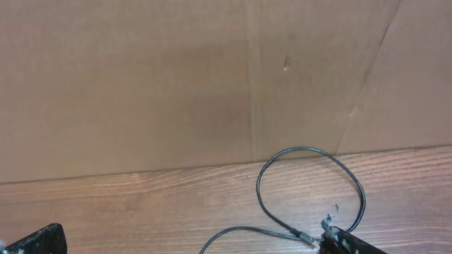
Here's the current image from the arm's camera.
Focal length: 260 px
fingertips → the plain brown board at (400, 118):
42.4 cm
